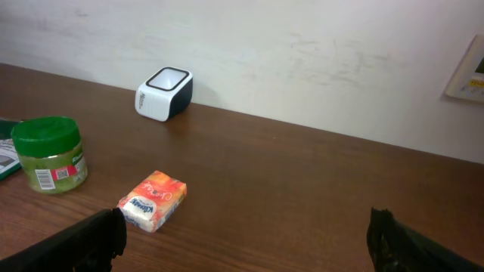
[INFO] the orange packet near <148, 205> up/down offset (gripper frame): down by 126 mm
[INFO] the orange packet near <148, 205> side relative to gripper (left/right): left
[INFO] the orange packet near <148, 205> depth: 292 mm
